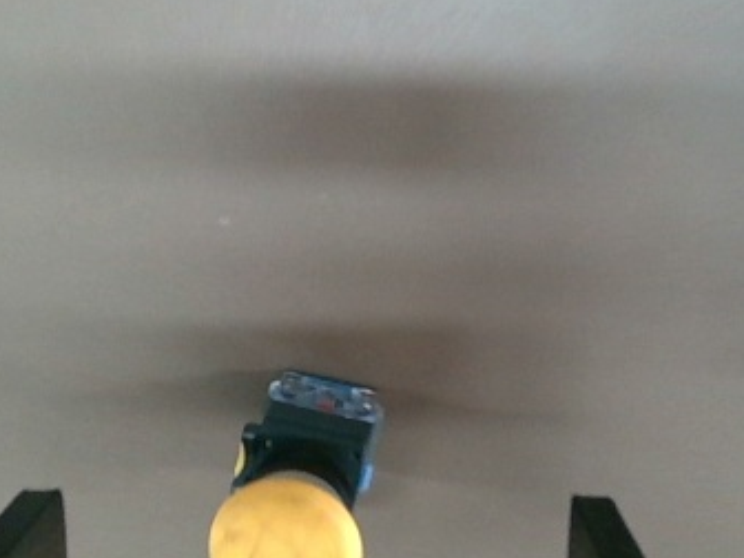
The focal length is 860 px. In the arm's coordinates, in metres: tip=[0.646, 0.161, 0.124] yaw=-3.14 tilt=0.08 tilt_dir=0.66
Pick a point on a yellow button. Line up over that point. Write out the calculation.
Yellow button: at (284, 541)
Where the gripper would land: (368, 328)
Offset right in the image ≈ -0.016 m
Offset up in the image ≈ -0.030 m
Image right, in the arm's axes = (cos(yaw), sin(yaw)) = (cos(-3.14), sin(-3.14)) = (-1.000, -0.002)
Image up, in the arm's axes = (-sin(yaw), cos(yaw)) = (0.002, -1.000)
Move = offset right × image right + offset up × image up = -0.016 × (-1.000, -0.002) + (-0.030) × (0.002, -1.000) = (0.016, 0.030) m
New position = tip + move = (0.646, 0.161) + (0.016, 0.030) = (0.662, 0.191) m
Distance to move = √(0.016² + 0.030²) = 0.034 m
Lined up to begin with (within 0.02 m)? 0.034 ≥ 0.02, so no
